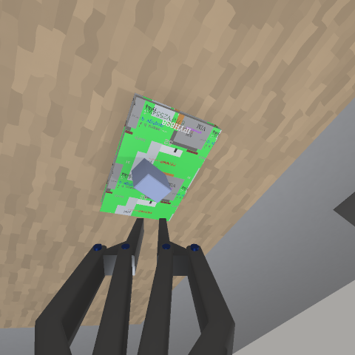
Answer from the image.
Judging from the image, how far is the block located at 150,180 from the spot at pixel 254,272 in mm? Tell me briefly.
The distance is about 2537 millimeters.
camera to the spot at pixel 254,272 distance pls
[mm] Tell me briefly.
About 2354 millimeters from the camera.
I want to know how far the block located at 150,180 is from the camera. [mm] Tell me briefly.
Depth: 282 millimeters.
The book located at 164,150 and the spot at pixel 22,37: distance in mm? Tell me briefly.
Straight line: 226 millimeters.
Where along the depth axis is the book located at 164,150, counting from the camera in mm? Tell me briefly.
316 millimeters from the camera.
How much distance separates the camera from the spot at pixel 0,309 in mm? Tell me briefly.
Roughly 488 millimeters from the viewpoint.
